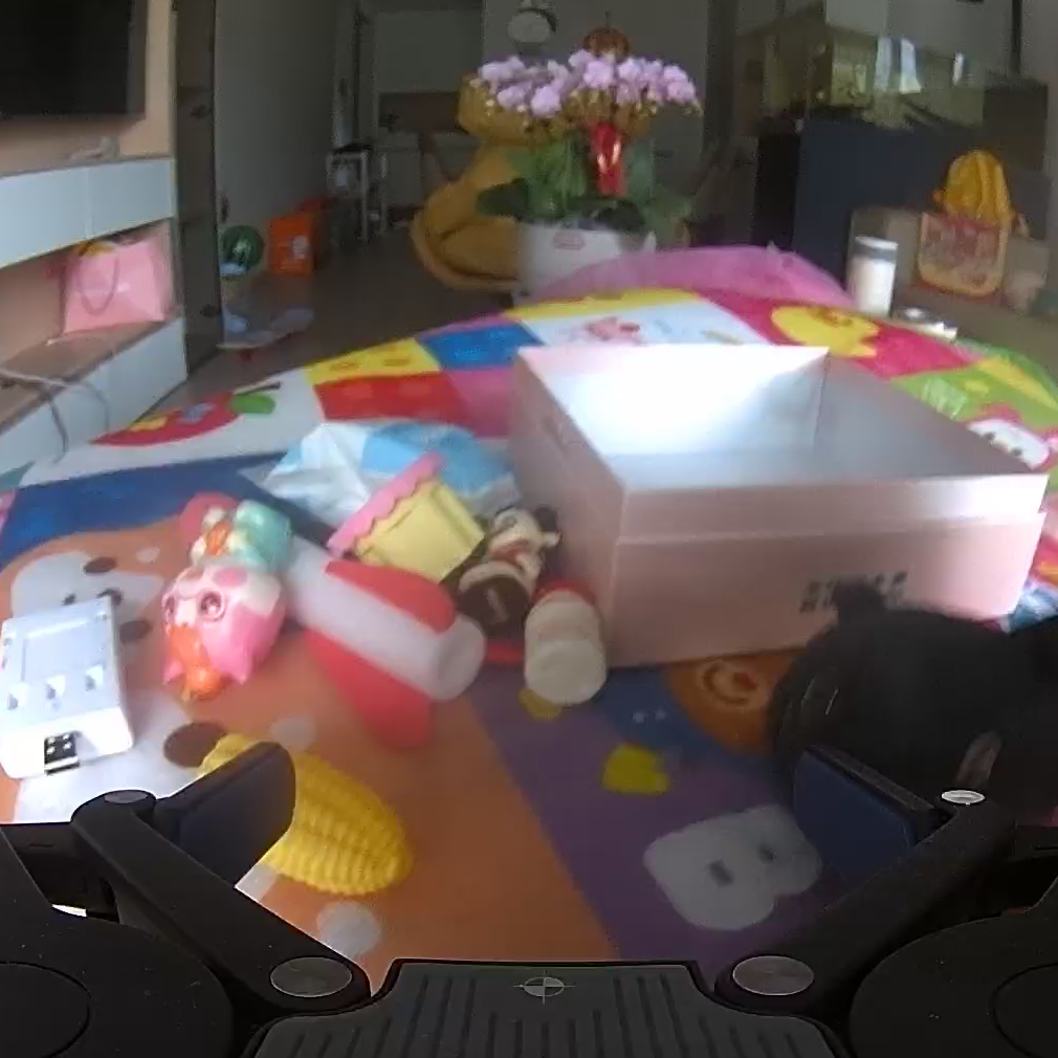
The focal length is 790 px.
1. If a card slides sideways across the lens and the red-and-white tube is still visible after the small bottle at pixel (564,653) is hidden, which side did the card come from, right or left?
right
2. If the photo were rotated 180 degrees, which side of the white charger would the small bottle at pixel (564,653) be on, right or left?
left
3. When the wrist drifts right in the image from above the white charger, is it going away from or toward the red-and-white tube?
toward
